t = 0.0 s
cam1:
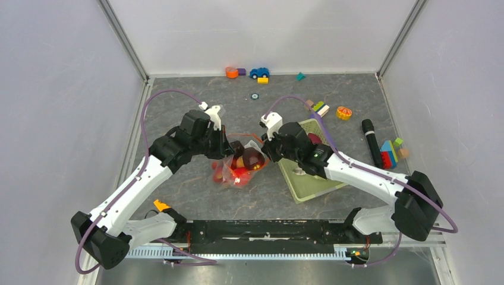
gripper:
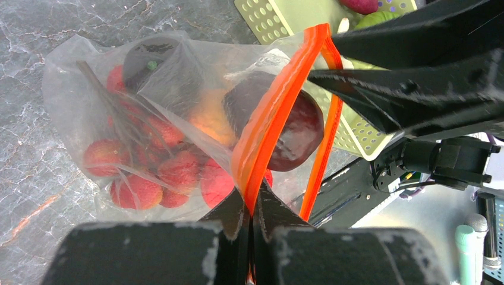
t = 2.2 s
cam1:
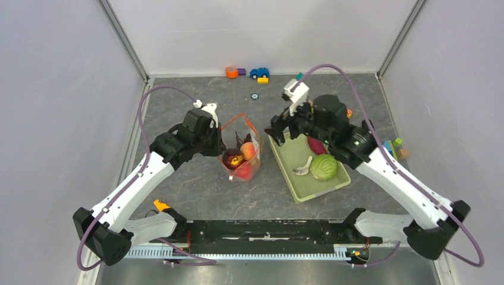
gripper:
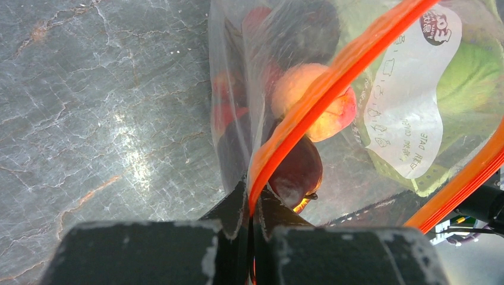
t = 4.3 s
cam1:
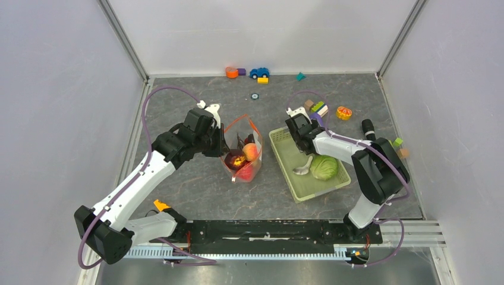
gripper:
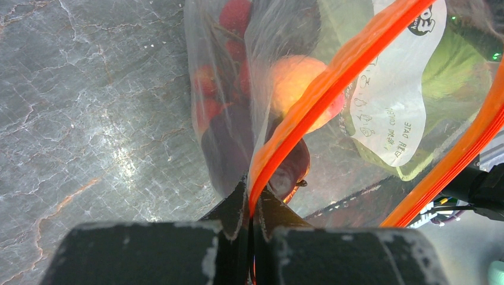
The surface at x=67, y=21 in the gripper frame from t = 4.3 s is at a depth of 0.254 m.
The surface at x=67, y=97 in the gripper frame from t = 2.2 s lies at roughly 0.273 m from the camera.
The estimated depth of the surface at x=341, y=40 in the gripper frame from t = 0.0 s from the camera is 0.190 m.
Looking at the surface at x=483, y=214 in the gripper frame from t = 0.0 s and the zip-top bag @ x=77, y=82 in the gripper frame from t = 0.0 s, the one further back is the surface at x=483, y=214 in the gripper frame from t = 0.0 s.
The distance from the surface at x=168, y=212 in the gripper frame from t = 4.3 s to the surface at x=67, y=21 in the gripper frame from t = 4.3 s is 0.234 m.
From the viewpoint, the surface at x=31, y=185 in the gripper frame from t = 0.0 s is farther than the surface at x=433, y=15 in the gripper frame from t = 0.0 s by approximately 0.112 m.
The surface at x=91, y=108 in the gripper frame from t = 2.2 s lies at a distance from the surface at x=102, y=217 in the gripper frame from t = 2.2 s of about 0.128 m.
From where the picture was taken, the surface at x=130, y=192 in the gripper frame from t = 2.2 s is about 0.308 m away.
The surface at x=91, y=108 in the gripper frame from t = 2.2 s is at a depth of 0.282 m.
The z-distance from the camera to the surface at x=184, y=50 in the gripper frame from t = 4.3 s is 0.296 m.
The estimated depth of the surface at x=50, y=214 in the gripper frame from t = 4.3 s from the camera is 0.280 m.
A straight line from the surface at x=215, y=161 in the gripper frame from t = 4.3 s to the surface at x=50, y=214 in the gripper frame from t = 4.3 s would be 0.190 m long.
